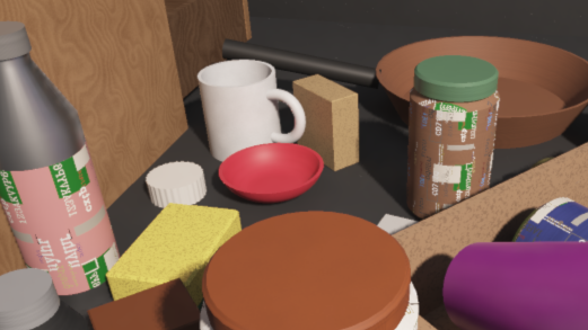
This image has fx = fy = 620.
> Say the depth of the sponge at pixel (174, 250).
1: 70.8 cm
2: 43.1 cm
2
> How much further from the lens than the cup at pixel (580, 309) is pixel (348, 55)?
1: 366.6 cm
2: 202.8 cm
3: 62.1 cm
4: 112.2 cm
3
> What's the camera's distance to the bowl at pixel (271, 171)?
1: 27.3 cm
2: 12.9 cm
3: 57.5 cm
3
